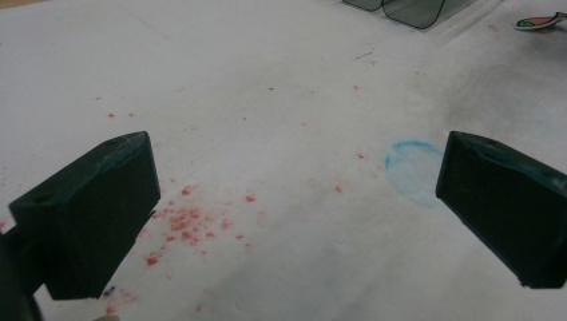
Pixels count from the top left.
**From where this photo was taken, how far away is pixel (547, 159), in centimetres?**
17.3 centimetres.

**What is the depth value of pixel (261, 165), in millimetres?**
161 millimetres.

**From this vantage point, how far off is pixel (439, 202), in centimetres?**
14.9 centimetres.

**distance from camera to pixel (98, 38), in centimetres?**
25.3 centimetres.

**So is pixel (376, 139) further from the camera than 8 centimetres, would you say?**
Yes.

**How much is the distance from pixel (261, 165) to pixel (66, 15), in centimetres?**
27.7 centimetres.

